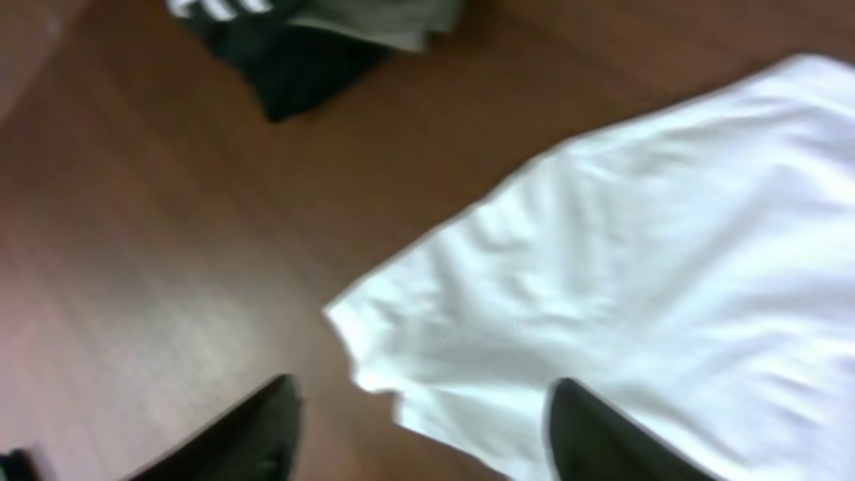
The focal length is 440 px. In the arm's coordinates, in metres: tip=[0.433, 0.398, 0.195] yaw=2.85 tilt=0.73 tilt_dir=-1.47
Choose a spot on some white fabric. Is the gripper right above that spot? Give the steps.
White fabric: pixel (643, 274)
Where the gripper would land: (524, 362)
Gap right in the picture ≈ 0.074 m
Gap up in the picture ≈ 0.053 m
Picture right, in the arm's axes = (cos(yaw), sin(yaw)) = (cos(2.85), sin(2.85)) = (-0.958, 0.287)
Picture up, in the arm's axes = (-sin(yaw), cos(yaw)) = (-0.287, -0.958)
Move = gap right · picture right + gap up · picture up = 0.074 · (-0.958, 0.287) + 0.053 · (-0.287, -0.958) = (-0.086, -0.030) m
Goal = tip + move = (0.433, 0.398) + (-0.086, -0.030) = (0.347, 0.368) m
Distance to move = √((-0.086)² + (-0.030)²) = 0.091 m
Lined up (within 0.02 m)? 0.091 ≥ 0.02, so no
